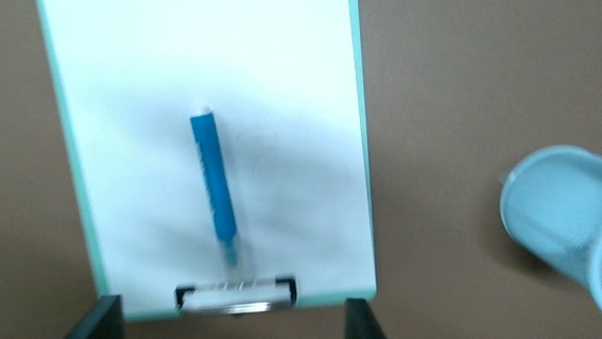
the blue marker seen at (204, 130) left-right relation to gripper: Left.
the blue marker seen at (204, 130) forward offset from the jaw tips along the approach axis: 0.133 m.
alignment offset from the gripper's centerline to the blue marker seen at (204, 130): Left by 0.030 m, then up by 0.067 m.
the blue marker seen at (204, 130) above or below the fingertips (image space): Above.
